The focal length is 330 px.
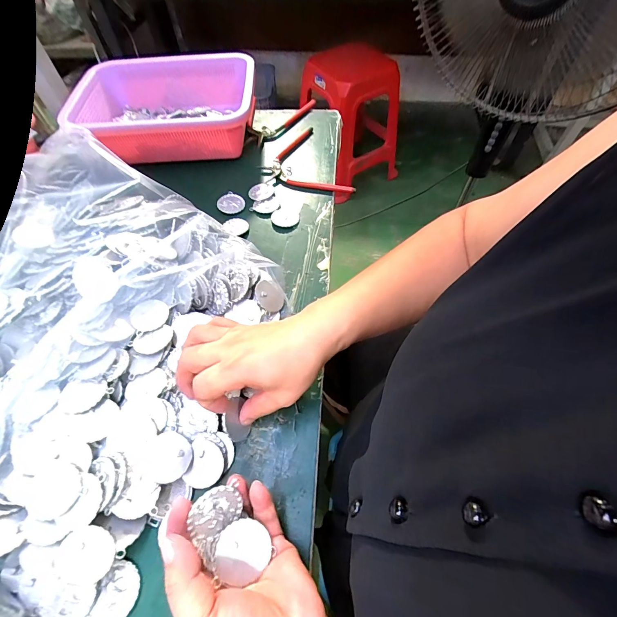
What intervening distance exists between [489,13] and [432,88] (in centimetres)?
169.6

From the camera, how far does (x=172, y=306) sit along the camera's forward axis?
13.56 inches

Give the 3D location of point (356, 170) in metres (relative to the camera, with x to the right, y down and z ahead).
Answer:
(0.214, -0.613, 1.451)

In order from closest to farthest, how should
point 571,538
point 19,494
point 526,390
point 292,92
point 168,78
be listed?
point 571,538
point 526,390
point 19,494
point 168,78
point 292,92

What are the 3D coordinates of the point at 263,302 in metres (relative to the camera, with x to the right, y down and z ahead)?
(-0.048, -0.006, 0.351)

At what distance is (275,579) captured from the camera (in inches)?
8.32

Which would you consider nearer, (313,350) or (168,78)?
(313,350)

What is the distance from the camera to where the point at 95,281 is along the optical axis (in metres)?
0.327

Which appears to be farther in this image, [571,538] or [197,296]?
[197,296]

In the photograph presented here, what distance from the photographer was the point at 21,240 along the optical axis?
36.5cm

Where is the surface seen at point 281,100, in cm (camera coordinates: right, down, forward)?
(-15.6, -121.7, 190.6)

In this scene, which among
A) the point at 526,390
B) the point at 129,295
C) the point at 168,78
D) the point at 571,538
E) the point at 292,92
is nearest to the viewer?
the point at 571,538

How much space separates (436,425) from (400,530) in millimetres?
55

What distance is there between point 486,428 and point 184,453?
0.761 feet

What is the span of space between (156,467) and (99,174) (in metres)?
0.388

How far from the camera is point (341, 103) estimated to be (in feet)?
3.861

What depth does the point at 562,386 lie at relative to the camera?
136mm

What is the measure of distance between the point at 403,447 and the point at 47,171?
1.833ft

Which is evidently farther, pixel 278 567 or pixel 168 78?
pixel 168 78

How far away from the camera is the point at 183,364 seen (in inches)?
10.29

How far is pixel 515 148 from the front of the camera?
1.339 metres

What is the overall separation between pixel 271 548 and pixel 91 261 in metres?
0.305

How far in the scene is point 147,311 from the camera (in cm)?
33.8
